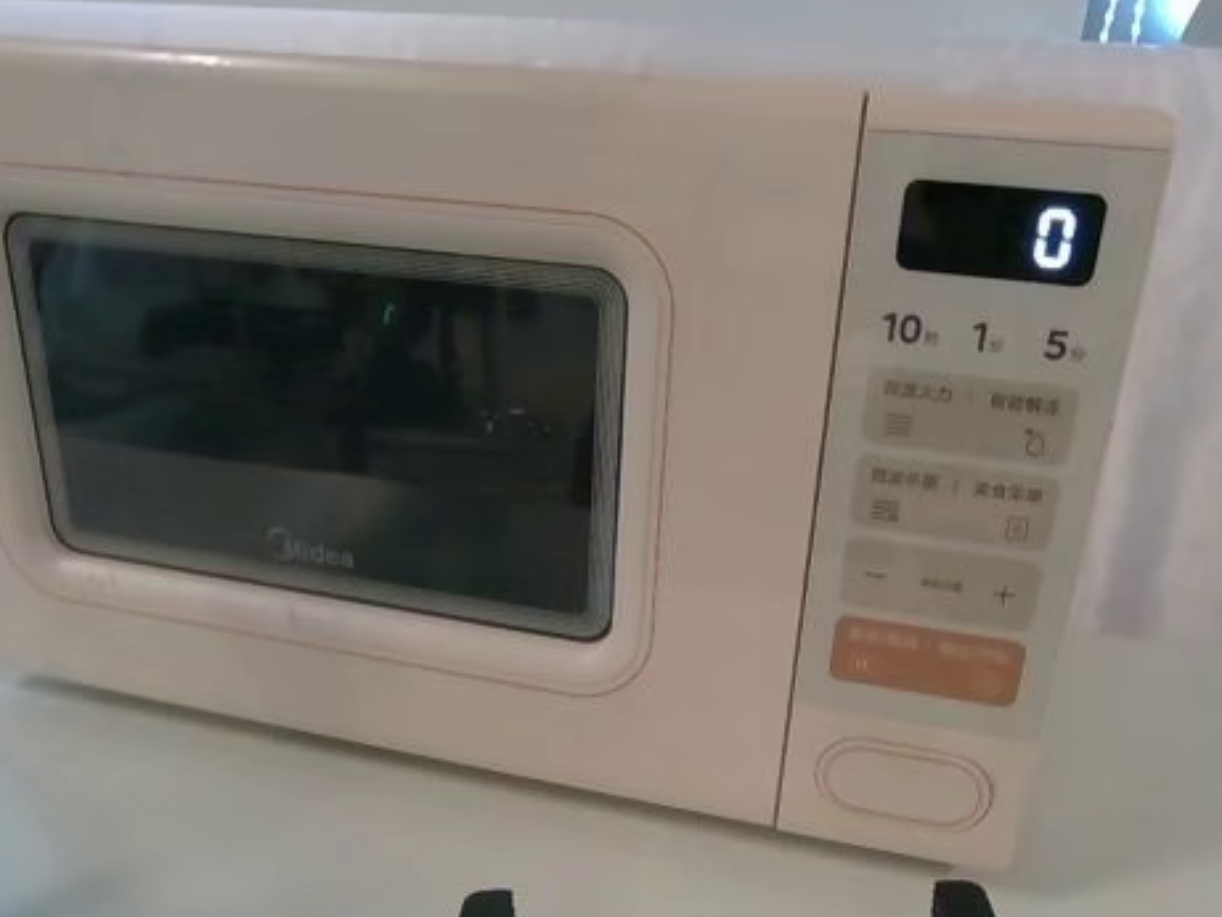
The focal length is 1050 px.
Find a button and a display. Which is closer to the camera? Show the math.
Button: at (926, 788), depth ≈ 34.3 cm
Display: at (974, 231), depth ≈ 27.9 cm
Compare the depths: 27.9 < 34.3
Answer: display
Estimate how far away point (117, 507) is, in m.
0.389
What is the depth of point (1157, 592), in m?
0.641
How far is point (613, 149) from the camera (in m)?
0.294
